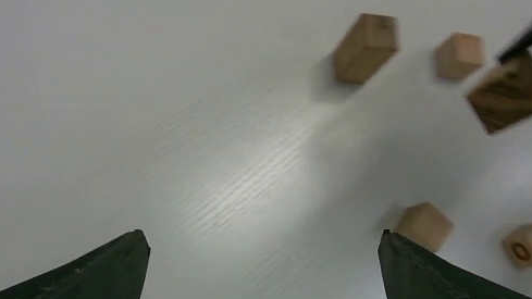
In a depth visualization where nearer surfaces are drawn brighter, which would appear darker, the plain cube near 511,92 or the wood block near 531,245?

The wood block

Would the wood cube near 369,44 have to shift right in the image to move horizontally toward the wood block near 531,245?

Yes

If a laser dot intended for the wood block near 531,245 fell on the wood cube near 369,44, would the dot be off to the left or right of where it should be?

Left

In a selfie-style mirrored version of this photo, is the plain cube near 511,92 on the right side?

No

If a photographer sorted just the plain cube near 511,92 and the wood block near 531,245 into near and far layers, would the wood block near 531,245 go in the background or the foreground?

The background

